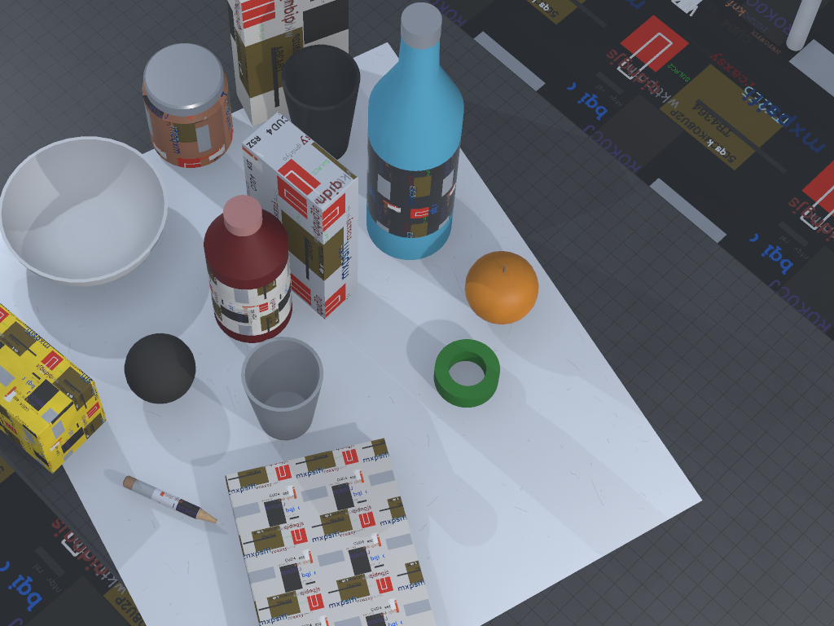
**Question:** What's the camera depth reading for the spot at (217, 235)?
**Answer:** Somewhere near 1.36 m.

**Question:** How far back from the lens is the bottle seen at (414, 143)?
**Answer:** Its depth is about 1.34 m.

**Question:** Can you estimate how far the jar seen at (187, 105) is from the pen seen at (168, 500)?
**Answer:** I get 0.33 m.

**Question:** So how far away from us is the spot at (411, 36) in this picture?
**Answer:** Looks like 1.26 m.

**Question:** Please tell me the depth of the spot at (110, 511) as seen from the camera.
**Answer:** Roughly 1.40 m from the viewpoint.

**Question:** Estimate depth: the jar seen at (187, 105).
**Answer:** Roughly 1.46 m.

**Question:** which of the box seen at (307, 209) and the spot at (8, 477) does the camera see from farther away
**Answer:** The spot at (8, 477) sits farther back.

